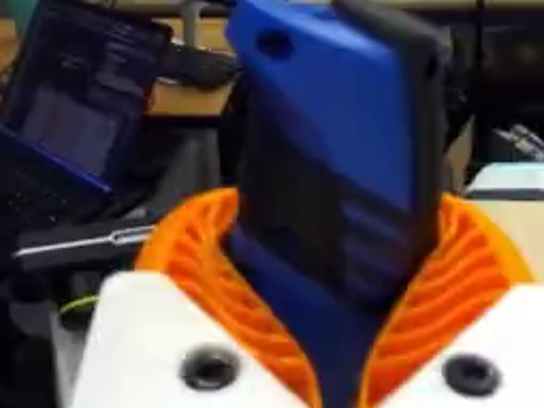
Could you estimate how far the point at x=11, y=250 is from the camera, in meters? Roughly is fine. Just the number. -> 0.87
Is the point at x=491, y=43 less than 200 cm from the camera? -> no
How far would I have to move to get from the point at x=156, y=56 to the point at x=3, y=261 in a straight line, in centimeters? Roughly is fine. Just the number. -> 28
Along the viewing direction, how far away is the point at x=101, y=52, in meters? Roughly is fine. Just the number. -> 0.97
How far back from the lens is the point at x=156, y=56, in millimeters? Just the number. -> 906
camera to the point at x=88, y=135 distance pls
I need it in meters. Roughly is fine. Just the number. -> 0.96
